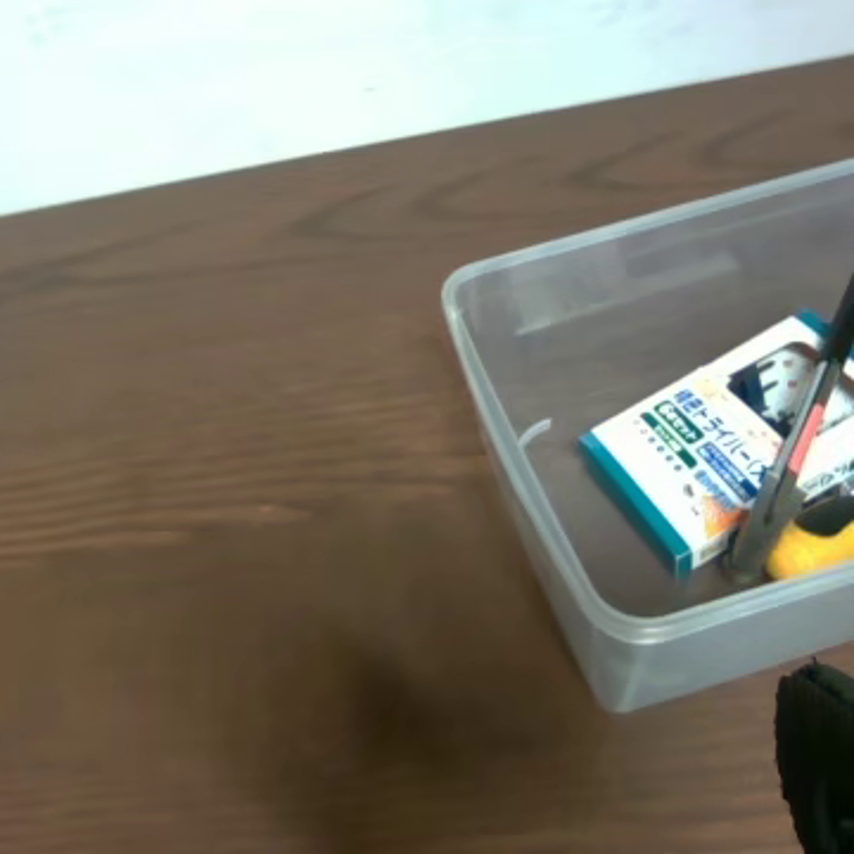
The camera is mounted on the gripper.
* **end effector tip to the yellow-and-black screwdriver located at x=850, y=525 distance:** 28.2 cm
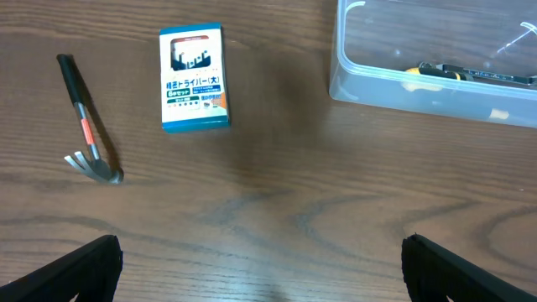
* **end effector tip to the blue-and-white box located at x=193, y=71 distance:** 28.1 cm
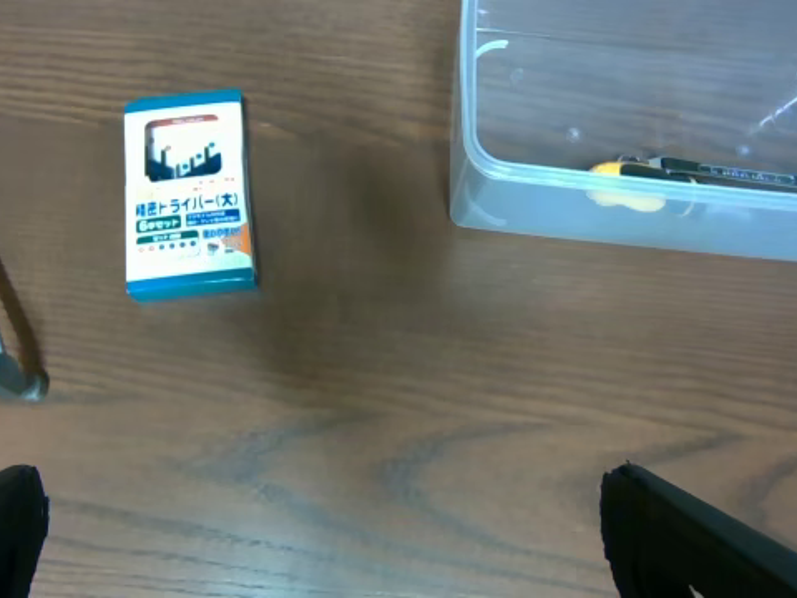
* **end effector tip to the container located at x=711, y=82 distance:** 44.3 cm
